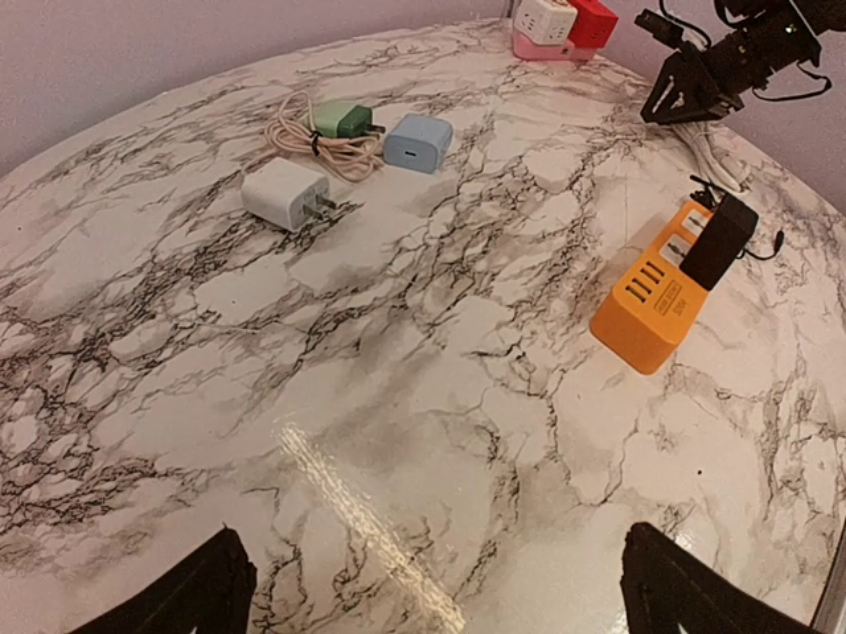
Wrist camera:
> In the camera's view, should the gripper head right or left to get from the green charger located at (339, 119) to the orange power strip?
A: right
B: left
A
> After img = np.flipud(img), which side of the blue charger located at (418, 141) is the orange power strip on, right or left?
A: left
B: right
B
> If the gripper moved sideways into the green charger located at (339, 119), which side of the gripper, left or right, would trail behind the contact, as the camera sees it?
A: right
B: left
A
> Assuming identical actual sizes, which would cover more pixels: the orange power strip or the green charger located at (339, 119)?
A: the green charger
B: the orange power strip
B
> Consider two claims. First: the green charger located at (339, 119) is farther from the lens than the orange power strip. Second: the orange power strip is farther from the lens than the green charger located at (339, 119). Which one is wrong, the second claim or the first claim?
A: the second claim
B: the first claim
A
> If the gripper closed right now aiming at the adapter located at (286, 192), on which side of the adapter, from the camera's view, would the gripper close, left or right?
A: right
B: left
A
